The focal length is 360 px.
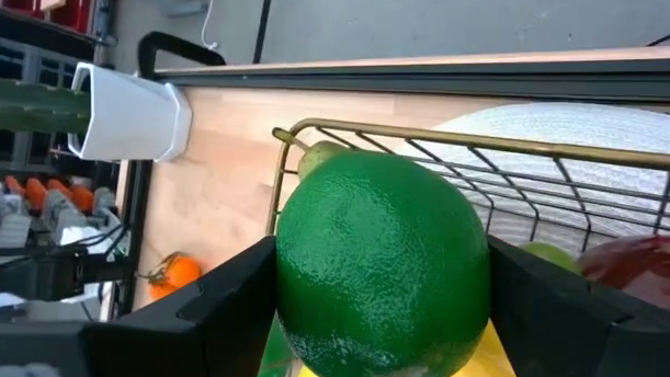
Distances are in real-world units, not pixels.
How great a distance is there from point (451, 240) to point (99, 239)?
78.6 centimetres

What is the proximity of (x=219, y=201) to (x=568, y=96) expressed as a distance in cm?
42.1

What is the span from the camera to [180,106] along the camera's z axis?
55.2 centimetres

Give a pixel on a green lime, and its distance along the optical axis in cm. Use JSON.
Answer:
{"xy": [379, 267], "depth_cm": 7.8}

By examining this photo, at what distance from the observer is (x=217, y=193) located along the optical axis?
0.501 meters

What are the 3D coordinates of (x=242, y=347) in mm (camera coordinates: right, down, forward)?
(-20, 34, 76)

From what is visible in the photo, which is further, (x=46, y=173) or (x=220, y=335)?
(x=46, y=173)

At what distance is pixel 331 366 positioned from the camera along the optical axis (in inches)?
3.27

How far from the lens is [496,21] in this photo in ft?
3.564

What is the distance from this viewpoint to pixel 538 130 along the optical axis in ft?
0.734

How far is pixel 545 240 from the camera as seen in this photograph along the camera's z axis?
22.1cm

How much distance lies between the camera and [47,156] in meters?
3.384

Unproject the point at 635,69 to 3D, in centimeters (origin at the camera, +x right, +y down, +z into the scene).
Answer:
(15.7, -6.2, 18.1)

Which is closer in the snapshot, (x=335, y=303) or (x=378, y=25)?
(x=335, y=303)

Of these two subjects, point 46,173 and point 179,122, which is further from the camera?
point 46,173

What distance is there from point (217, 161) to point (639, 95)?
46.1cm

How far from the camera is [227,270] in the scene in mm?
80
